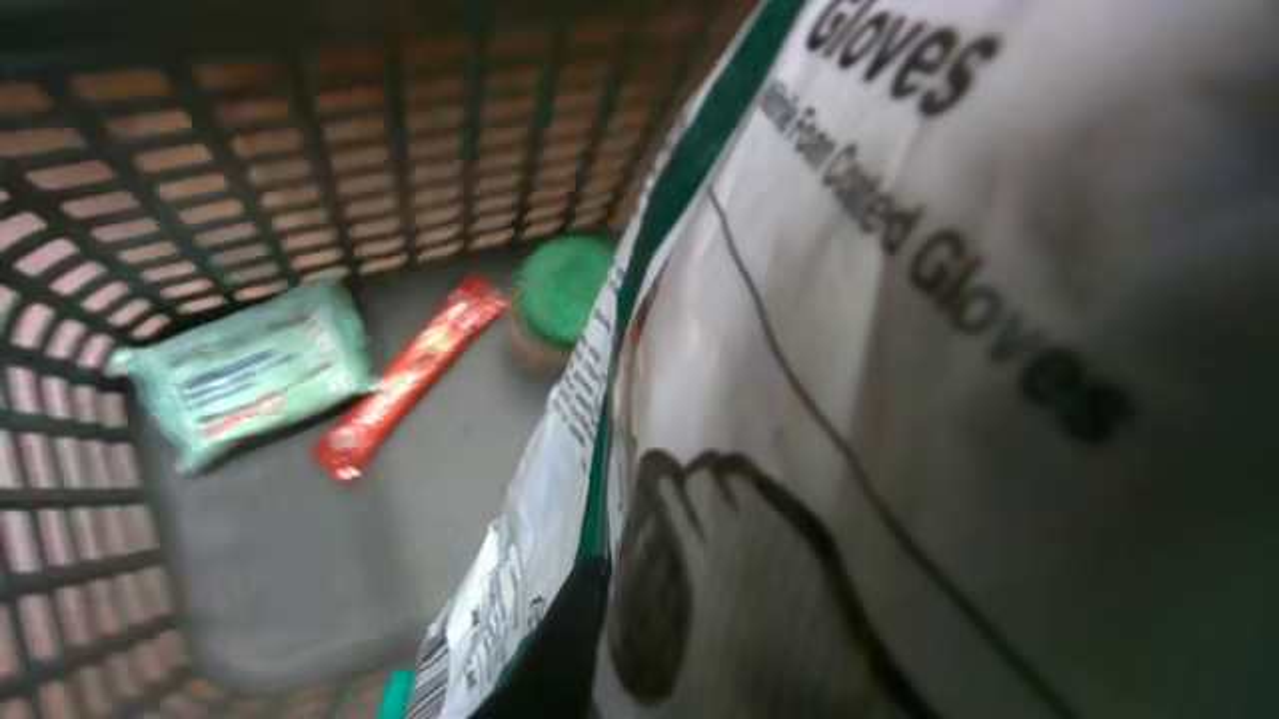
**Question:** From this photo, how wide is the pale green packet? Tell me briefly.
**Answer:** The pale green packet: about 7.1cm.

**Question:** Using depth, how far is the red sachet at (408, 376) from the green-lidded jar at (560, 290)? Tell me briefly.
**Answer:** 12.0cm

